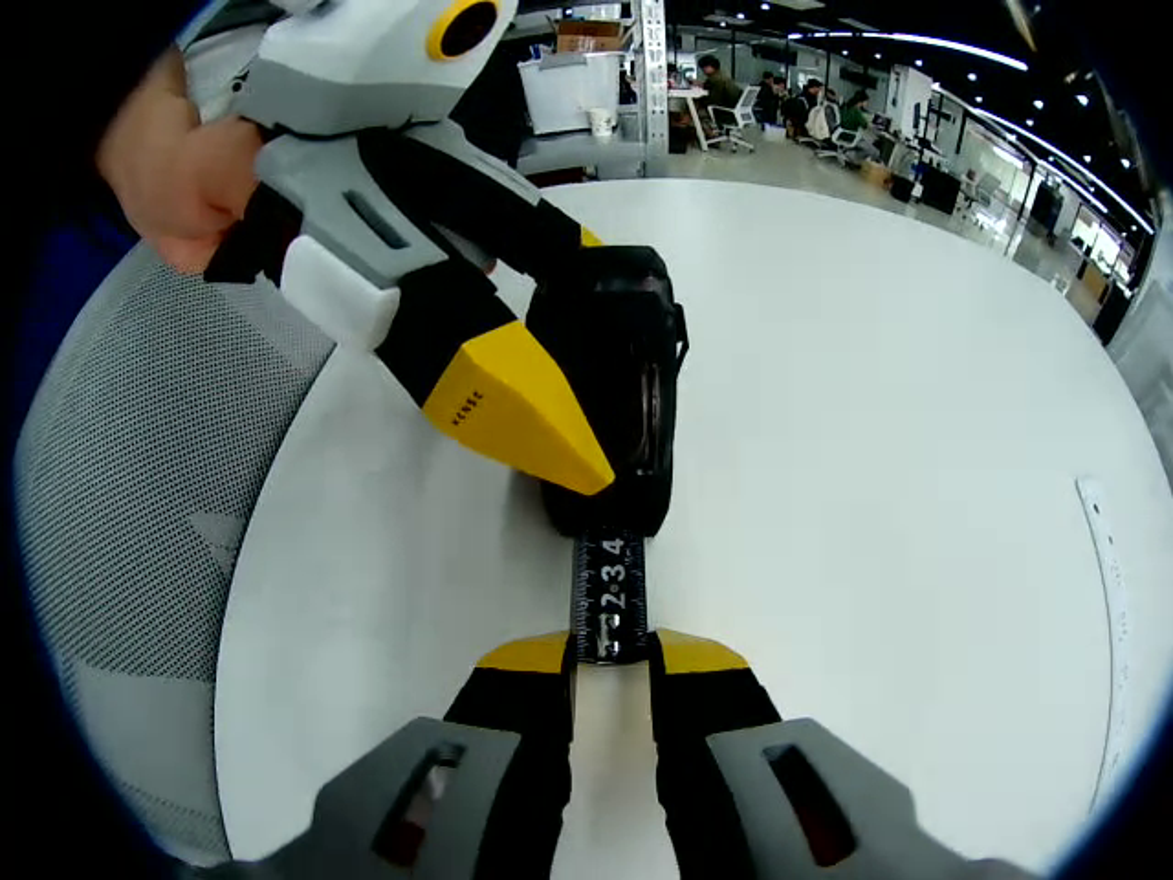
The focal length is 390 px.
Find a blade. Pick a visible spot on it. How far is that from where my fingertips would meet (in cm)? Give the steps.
Where the fingertips would meet: at (613, 628), depth ~ 12.5 cm
Blade: at (613, 582), depth ~ 11.9 cm
Forward = object depth - fingertip depth = 11.9 - 12.5 = -0.6 cm
Right of the fingertips ~ 0.0 cm
Down from the fingertips ~ -2.0 cm
Straight-line distance = sqrt(forward**2 + right**2 + down**2) = sqrt((-0.6)**2 + 0.0**2 + (-2.0)**2) = 2.1 cm
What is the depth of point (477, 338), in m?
0.08
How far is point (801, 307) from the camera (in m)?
0.22
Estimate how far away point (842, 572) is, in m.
0.13
